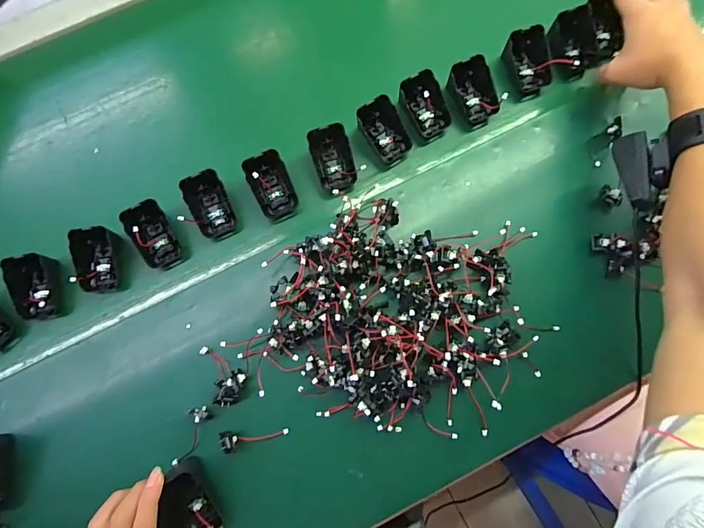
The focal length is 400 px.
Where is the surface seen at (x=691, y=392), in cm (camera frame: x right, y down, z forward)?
(21.2, 8.1, 26.7)

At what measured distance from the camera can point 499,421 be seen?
0.42 m

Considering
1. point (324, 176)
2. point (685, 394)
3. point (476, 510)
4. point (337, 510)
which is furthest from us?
point (476, 510)

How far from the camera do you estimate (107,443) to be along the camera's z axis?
421 mm

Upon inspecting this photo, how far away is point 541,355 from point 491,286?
90 millimetres

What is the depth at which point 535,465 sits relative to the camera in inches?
36.67

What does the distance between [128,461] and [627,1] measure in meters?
0.71

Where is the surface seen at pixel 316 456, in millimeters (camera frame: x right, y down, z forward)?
(-37, 197, 411)

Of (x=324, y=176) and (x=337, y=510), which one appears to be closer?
(x=337, y=510)

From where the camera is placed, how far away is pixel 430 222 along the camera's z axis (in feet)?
1.51

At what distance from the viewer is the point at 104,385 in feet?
1.39

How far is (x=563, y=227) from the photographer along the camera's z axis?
45.7cm

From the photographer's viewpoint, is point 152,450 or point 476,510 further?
point 476,510

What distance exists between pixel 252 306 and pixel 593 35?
0.51 m

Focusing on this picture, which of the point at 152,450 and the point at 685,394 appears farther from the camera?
the point at 152,450

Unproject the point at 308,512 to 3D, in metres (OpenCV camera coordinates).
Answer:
(-0.045, 0.251, 0.407)

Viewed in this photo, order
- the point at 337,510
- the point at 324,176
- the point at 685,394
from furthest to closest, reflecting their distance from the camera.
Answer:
the point at 324,176 → the point at 337,510 → the point at 685,394

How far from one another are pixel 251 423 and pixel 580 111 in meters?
0.51

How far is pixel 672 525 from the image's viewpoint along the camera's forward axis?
22.3cm

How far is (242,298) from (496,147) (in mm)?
341

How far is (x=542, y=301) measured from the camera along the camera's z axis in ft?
1.47

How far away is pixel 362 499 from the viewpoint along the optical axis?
1.331 feet

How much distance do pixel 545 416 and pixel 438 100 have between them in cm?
36.3
